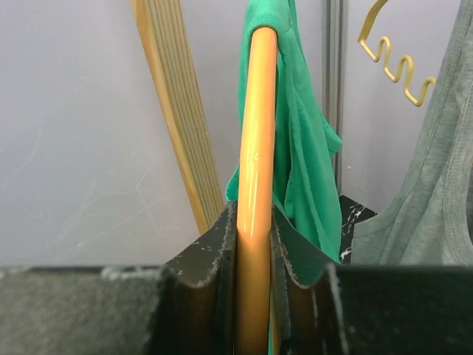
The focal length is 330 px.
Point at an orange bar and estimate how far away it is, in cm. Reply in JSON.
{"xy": [254, 222], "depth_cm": 10.9}
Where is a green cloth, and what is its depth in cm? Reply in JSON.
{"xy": [306, 140], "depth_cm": 18.4}
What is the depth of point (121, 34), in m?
0.370
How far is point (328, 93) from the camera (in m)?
0.631
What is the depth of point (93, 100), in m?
0.378
